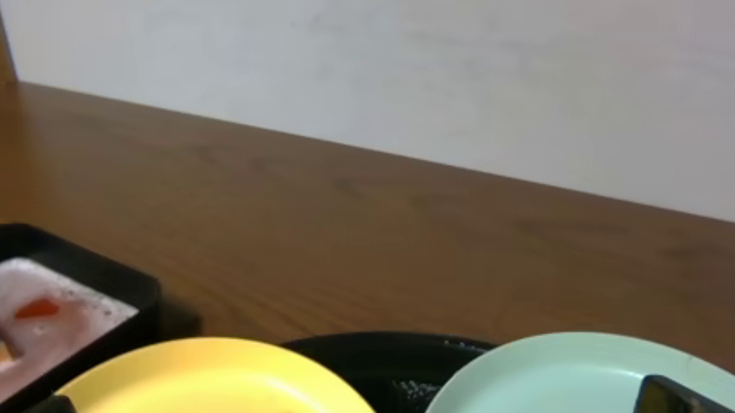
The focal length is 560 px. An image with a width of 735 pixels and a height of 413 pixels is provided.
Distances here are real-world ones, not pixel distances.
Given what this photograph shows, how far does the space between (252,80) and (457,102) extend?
275 mm

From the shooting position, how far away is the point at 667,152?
557 mm

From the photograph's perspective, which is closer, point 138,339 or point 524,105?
point 138,339

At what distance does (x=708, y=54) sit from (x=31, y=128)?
78.3 centimetres

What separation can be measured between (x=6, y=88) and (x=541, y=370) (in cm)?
94.3

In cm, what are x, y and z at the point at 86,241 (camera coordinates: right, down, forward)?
(-24.7, 3.1, 47.8)

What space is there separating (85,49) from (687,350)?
86.4 cm

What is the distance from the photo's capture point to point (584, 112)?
57.3 cm

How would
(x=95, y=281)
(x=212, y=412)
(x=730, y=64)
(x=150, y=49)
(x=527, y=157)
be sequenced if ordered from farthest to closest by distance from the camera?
(x=150, y=49) → (x=527, y=157) → (x=730, y=64) → (x=95, y=281) → (x=212, y=412)

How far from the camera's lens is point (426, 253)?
1.585 feet

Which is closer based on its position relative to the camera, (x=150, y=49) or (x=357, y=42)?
(x=357, y=42)

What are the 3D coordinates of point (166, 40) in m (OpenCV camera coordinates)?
(-0.278, -0.229, 0.765)

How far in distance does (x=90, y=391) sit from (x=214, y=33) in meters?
0.557

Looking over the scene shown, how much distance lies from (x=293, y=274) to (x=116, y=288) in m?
0.133

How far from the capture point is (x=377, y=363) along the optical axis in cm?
34.9

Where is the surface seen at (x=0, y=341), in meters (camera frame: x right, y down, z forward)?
(-0.225, 0.083, 0.326)

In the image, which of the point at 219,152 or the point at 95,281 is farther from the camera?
the point at 219,152

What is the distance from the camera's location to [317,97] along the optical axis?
69.6cm

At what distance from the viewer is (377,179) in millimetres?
616

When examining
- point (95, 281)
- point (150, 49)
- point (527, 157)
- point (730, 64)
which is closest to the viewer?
point (95, 281)

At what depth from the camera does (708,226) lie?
1.804ft

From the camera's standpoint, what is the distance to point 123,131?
2.378ft

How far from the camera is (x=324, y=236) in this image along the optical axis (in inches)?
19.70
